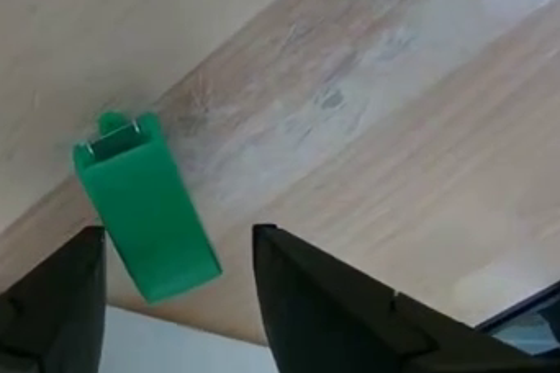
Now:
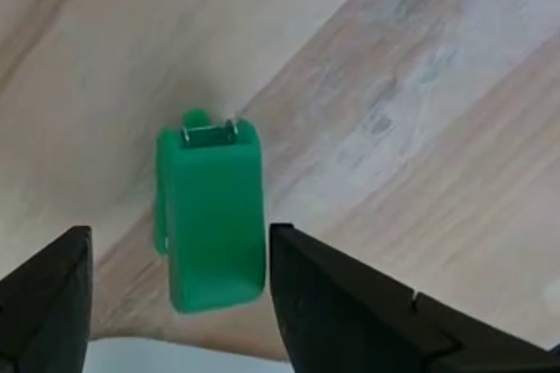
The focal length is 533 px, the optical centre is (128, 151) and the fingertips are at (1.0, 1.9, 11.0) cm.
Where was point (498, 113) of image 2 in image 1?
[446, 103]
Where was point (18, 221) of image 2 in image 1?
out of view
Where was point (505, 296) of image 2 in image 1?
[423, 284]
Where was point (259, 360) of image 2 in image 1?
[198, 332]
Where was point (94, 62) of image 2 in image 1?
out of view
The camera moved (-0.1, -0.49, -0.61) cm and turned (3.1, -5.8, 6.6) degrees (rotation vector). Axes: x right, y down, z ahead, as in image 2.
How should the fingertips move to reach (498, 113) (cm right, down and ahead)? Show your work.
Same point in image 1: (446, 103)
Lens distortion: small
Without the rotation = (446, 103) rotated by (-3.1, 5.8, -6.6) degrees = (515, 88)
Parallax in y = 88 - 113 = -25 px
Pixels from centre = 88 - 151 = -63 px
Depth = (focal length * move down - pixels from centre * move ahead) / parallax = (533 * (-0.49) - (-63) * (-0.61)) / (-25) = (-261.17 - 38.43) / (-25) = -299.6 / (-25) = 12.0 cm
Right of the camera = (x - centre x) * depth / focal length = (498 - 128) * 12.0 / 533 = 8.3 cm
Down from the camera = (y - centre y) * depth / focal length = (113 - 151) * 12.0 / 533 = -0.9 cm
From the fingertips = (right, down, depth) - fingertips = (8.3, -0.9, 12.0) - (1.0, 1.9, 11.0) = (7.3, -2.8, 1.0) cm
Between the fingers? no
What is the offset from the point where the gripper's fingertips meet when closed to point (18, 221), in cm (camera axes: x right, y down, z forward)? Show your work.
Same point in image 1: out of view, so can't triangulate
Depth by eye ~ 11.5 cm
Right of the camera = (x - centre x) * depth / focal length = (18 - 128) * 11.5 / 533 = -2.4 cm
Down from the camera = (y - centre y) * depth / focal length = (221 - 151) * 11.5 / 533 = 1.5 cm
From the fingertips = (right, down, depth) - fingertips = (-2.4, 1.5, 11.5) - (1.0, 1.9, 11.0) = (-3.4, -0.4, 0.5) cm
Between the fingers? maybe
